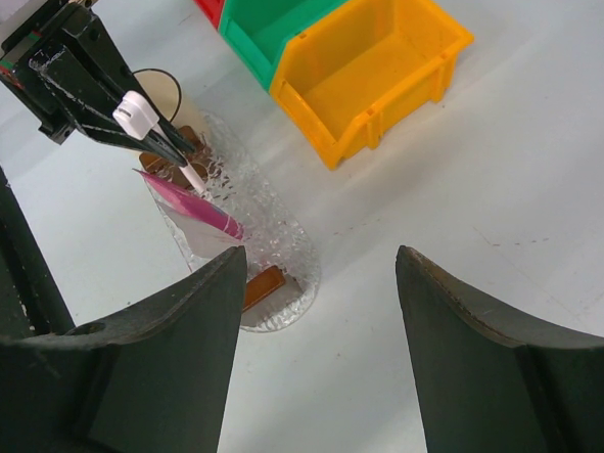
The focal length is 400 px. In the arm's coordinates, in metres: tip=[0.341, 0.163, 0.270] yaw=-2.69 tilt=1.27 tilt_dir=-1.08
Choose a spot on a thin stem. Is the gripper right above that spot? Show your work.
Thin stem: at (191, 176)
Spot straight below the gripper: (359, 324)
Gap right in the picture ~ -0.134 m
Gap up in the picture ~ 0.116 m
Picture right, in the arm's axes = (cos(yaw), sin(yaw)) = (cos(-2.69), sin(-2.69)) = (-0.900, -0.436)
Picture up, in the arm's axes = (-sin(yaw), cos(yaw)) = (0.436, -0.900)
Move = gap right * picture right + gap up * picture up = -0.134 * (-0.900, -0.436) + 0.116 * (0.436, -0.900) = (0.171, -0.046) m
Goal = tip + move = (0.341, 0.163) + (0.171, -0.046) = (0.512, 0.117) m
Distance to move = sqrt(0.171**2 + (-0.046)**2) = 0.177 m
Lined up (within 0.02 m)? 0.177 >= 0.02, so no
